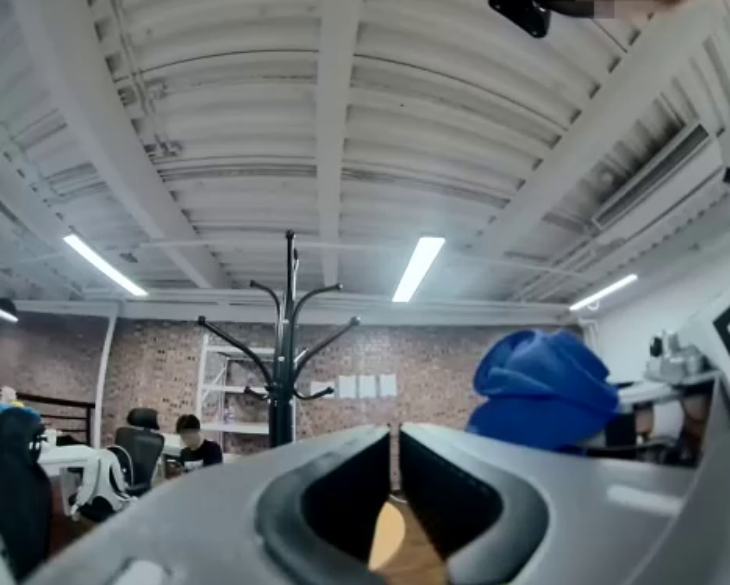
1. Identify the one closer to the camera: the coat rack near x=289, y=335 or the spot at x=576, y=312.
coat rack near x=289, y=335
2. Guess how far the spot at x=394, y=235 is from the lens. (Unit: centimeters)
230.8
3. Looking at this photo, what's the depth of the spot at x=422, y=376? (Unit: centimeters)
284.2
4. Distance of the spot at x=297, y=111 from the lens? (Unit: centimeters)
122.0
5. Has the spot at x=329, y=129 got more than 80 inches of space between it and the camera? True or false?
False.
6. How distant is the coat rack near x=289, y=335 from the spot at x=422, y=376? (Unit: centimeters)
266.7
